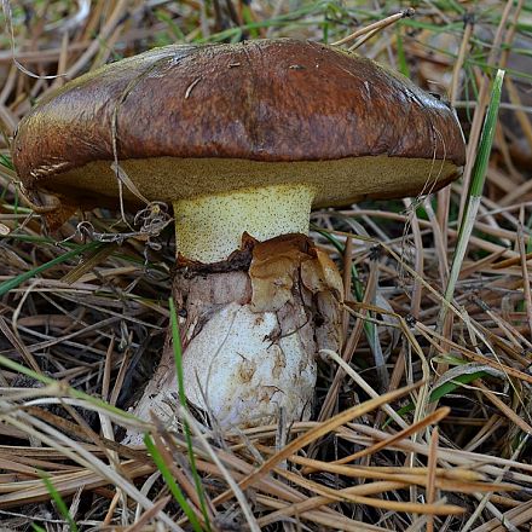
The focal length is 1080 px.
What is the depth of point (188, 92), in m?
0.200
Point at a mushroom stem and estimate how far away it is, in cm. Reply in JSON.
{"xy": [250, 335], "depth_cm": 22.6}
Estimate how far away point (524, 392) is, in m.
0.231
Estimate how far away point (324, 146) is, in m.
0.199
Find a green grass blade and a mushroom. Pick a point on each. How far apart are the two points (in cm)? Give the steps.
Green grass blade: pixel (474, 192), depth ≈ 23.7 cm
Mushroom: pixel (242, 195), depth ≈ 23.0 cm
Gap in the image plane ≈ 5.1 cm
Depth gap = 23.7 − 23.0 = 0.7 cm
Total distance = √(gap in the image plane² + depth gap²) = √(5.1² + 0.7²) = 5.1 cm
